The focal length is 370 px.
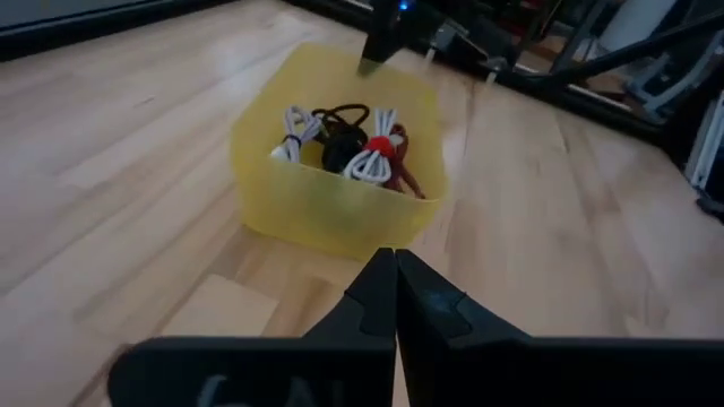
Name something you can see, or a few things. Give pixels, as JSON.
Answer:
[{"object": "red band", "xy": [384, 150]}]

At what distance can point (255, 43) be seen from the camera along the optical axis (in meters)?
0.45

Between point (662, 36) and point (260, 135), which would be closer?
point (260, 135)

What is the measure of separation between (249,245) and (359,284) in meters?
0.16

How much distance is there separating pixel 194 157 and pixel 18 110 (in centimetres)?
12.2

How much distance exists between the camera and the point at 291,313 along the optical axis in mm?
199

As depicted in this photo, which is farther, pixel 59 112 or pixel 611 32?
pixel 611 32

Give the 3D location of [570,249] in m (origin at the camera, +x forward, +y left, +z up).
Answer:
(0.317, -0.179, -0.037)

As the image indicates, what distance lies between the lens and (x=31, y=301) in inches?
6.57

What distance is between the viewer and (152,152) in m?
0.26

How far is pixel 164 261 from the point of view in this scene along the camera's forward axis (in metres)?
0.20

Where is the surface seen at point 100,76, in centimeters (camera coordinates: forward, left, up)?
(31.0, 22.6, 11.2)

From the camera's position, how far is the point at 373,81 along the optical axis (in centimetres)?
33.8

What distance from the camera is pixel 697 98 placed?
546 mm

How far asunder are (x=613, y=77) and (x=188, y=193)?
3.62m

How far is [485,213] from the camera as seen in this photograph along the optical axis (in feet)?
1.06

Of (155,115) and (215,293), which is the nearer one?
(215,293)

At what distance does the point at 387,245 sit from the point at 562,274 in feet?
0.52
